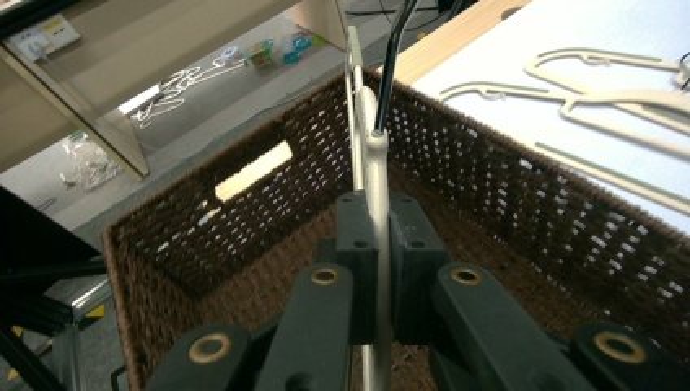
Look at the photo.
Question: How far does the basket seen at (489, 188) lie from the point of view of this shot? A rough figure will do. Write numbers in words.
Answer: Twenty-seven centimetres

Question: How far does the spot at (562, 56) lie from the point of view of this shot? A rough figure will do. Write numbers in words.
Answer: Forty-three centimetres

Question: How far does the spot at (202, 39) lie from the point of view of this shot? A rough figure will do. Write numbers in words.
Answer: One hundred thirty-seven centimetres

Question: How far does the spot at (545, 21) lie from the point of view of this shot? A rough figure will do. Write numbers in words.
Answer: Forty-eight centimetres

